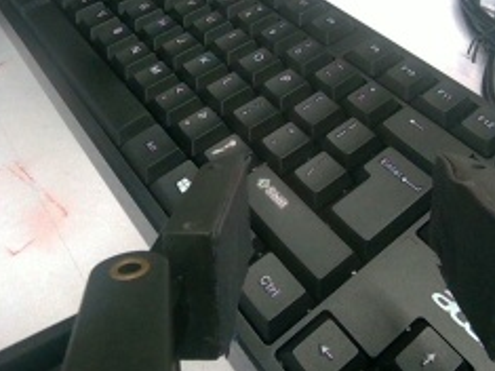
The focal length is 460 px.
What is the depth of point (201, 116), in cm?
17.6
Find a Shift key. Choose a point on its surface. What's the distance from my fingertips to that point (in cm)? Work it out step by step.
Where the fingertips would meet: at (336, 190), depth ≈ 11.2 cm
Shift key: at (319, 256), depth ≈ 13.9 cm
Ahead = object depth - fingertip depth = 13.9 - 11.2 = 2.7 cm
Right of the fingertips ≈ -0.3 cm
Down from the fingertips ≈ 2.1 cm
Distance = √(ahead² + right² + down²) = √(2.7² + (-0.3)² + 2.1²) = 3.4 cm
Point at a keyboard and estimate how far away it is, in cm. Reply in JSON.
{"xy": [209, 64], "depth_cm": 19.5}
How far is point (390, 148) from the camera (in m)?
0.162
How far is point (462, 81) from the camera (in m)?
0.218
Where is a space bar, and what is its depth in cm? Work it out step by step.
Location: (119, 112)
Edges: (68, 83), (100, 59)
Size in the image = √((100 - 68)² + (83 - 59)²) = 40 px
Real size ≈ 1.7 cm
Depth = focal length · real size / size in the image = 460 · 1.7 / 40 = 19.6 cm
